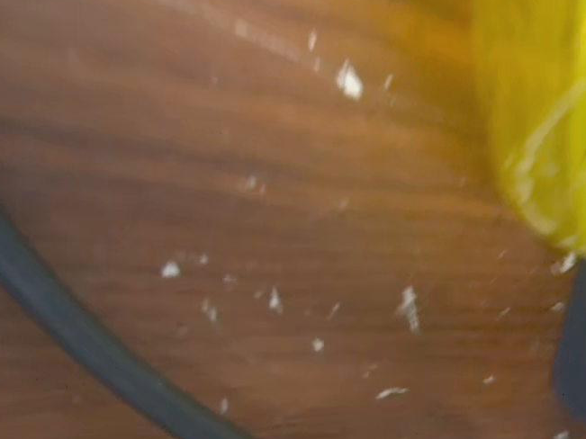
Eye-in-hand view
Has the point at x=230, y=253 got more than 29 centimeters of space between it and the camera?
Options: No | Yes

No

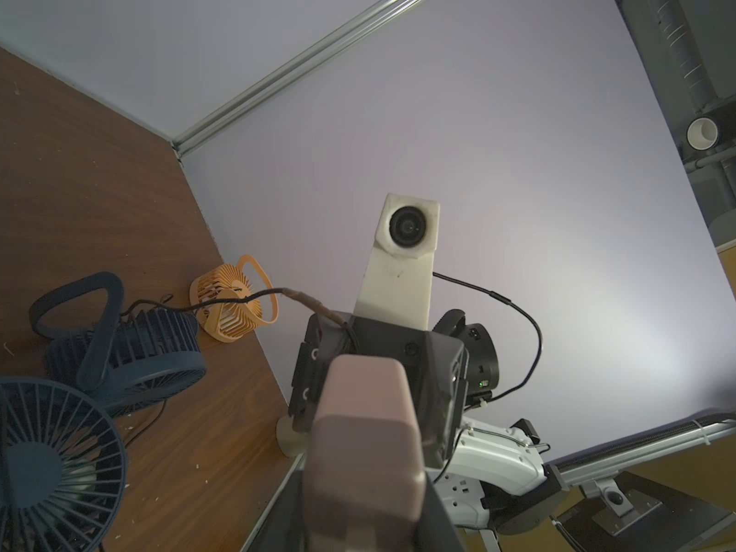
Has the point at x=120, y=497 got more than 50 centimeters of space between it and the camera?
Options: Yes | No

No

